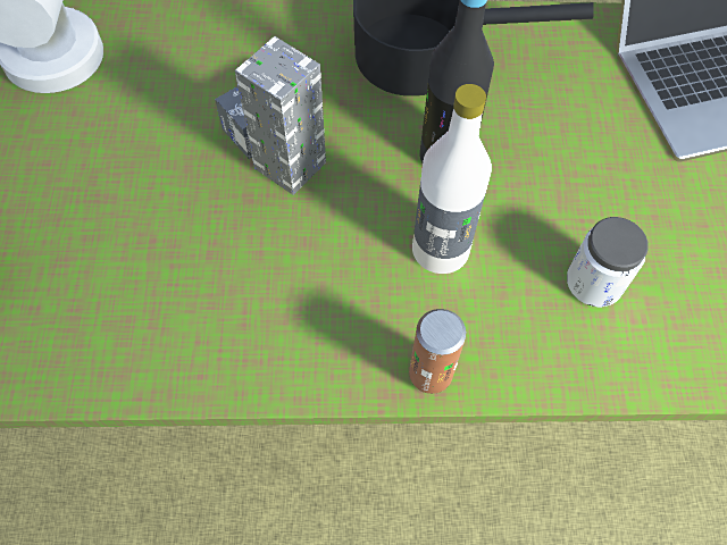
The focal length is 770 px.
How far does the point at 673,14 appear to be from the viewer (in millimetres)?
1139

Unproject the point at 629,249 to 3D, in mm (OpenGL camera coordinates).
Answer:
(311, 27, -885)

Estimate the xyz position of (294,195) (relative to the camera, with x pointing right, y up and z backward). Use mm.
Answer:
(-93, 104, -1045)

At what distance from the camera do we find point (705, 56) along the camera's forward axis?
1155mm

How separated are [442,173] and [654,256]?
367mm

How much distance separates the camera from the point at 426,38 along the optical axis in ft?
3.863

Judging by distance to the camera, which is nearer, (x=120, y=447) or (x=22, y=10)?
(x=22, y=10)

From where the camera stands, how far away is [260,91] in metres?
0.888

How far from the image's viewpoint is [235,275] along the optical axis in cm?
98.8

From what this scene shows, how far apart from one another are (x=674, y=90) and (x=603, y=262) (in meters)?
0.399

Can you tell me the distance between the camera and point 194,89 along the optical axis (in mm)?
1130

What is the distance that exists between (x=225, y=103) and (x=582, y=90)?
525mm

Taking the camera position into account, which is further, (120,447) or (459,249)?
(120,447)

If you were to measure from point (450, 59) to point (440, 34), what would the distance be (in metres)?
0.321

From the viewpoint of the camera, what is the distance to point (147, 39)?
117.5 centimetres

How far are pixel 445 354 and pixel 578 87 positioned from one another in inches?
21.67

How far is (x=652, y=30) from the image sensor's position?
3.764 feet

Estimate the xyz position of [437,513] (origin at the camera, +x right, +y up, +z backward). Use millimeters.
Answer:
(153, -496, -1571)

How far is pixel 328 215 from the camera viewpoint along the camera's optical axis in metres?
1.032

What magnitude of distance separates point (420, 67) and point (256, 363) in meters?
0.472
